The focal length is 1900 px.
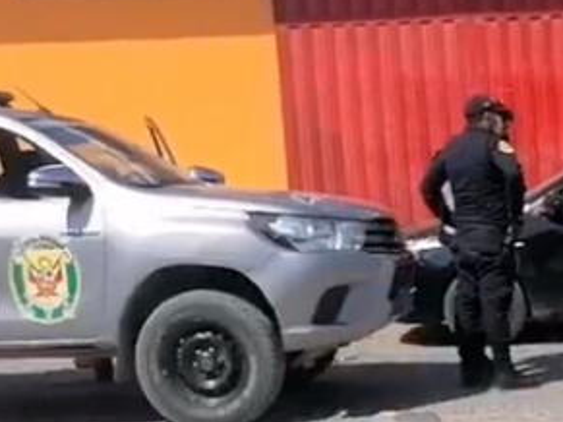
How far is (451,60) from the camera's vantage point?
16.1m

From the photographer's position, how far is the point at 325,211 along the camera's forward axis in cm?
1005

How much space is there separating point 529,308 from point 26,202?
4187 millimetres

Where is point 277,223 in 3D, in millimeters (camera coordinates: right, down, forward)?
(-20, 66, 9895)

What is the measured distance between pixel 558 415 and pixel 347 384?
187 cm

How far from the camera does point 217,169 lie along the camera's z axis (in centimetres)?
1616

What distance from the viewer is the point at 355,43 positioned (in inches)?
637

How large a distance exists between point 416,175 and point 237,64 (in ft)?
5.92

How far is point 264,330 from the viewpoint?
9.82 metres

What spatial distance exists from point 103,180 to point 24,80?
21.2 ft

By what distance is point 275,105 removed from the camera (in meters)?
16.2

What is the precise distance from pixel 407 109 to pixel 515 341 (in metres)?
3.58

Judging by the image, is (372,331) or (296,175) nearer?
(372,331)

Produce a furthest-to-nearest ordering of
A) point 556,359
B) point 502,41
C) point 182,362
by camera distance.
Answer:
point 502,41 → point 556,359 → point 182,362

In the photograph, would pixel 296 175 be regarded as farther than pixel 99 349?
Yes

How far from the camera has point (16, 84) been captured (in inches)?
641

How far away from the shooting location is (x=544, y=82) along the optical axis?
53.1ft

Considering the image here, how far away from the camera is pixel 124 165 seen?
1039 centimetres

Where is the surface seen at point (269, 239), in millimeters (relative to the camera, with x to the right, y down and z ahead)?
(-60, 146, 9840)

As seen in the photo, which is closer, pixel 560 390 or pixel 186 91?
pixel 560 390

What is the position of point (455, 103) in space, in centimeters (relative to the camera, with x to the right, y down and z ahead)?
(149, -92, 1617)

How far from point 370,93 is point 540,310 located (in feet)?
12.9

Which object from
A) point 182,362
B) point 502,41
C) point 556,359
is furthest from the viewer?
point 502,41
